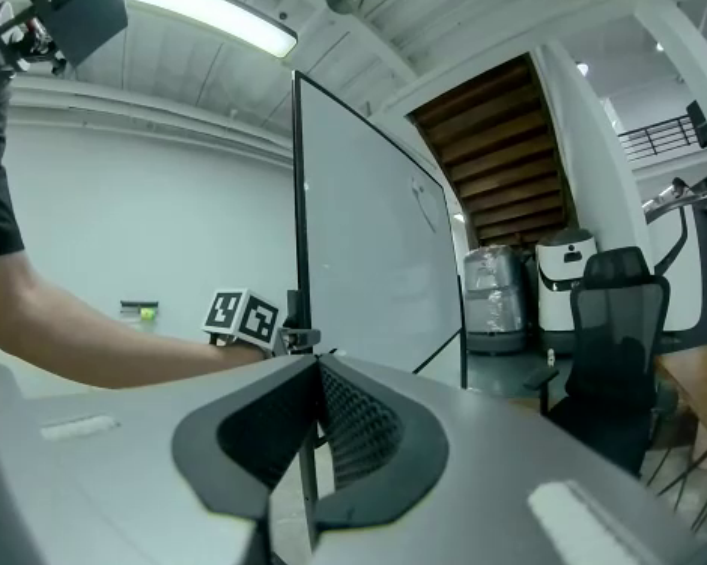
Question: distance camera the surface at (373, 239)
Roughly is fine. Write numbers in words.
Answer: sixty-two centimetres

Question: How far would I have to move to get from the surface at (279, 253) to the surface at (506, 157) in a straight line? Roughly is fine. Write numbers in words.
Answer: two hundred sixty-four centimetres

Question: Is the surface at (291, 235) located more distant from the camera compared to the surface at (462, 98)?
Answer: yes

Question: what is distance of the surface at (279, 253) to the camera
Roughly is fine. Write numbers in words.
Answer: two hundred thirty centimetres

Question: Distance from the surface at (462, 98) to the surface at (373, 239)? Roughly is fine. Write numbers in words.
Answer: two hundred three centimetres

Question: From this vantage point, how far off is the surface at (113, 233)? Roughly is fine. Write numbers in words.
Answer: one hundred sixteen centimetres

